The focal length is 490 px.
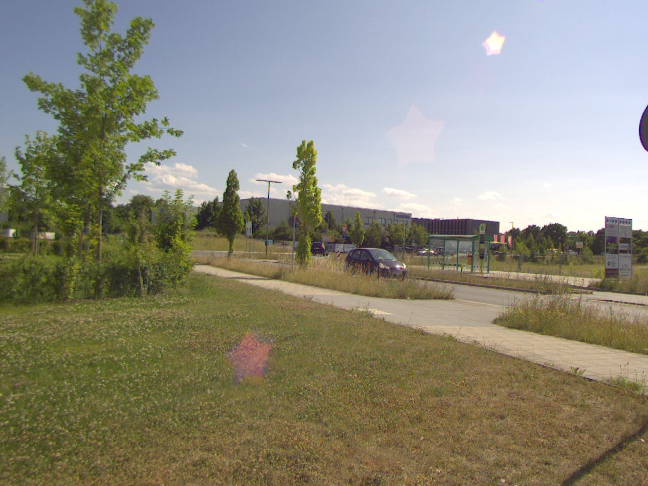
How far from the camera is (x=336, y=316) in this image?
8408 mm

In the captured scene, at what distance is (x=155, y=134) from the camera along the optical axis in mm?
11957

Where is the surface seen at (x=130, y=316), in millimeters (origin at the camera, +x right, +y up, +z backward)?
(-2970, -1076, -7704)

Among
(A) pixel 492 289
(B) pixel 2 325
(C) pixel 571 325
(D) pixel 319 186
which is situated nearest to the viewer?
(B) pixel 2 325

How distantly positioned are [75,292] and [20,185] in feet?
70.3

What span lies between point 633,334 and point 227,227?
86.1 ft

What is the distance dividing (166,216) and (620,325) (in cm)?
1167

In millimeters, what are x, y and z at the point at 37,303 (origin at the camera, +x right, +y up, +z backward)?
(-5098, -1032, -9035)

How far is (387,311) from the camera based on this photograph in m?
10.3

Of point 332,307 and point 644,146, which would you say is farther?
point 332,307

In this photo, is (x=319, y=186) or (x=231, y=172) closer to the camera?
(x=319, y=186)

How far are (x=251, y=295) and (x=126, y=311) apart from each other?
11.7 feet

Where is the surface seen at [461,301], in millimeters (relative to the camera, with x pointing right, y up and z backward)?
(3986, -1629, -13891)

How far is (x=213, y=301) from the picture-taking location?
9787 millimetres

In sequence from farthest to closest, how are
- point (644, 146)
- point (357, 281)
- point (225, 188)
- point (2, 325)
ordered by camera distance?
point (225, 188), point (357, 281), point (2, 325), point (644, 146)

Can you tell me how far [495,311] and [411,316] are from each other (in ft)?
8.46

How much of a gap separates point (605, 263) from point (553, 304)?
15556mm

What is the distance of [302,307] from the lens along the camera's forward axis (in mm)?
9286

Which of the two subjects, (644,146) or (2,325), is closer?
(644,146)

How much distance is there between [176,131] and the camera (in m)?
11.9

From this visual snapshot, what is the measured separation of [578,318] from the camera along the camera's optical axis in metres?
9.52

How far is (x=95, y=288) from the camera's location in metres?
10.5

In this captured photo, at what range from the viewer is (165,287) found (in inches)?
425
